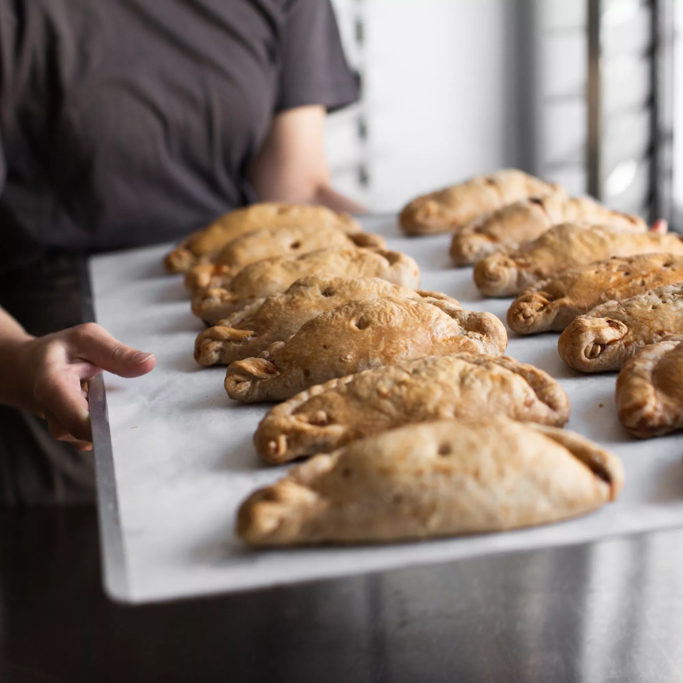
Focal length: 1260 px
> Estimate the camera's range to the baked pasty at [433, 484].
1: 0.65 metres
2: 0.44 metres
1
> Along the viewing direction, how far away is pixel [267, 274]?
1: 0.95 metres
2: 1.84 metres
1
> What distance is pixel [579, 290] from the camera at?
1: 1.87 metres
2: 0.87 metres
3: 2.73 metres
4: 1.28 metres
2
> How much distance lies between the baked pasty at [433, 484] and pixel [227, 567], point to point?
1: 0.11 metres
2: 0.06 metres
1
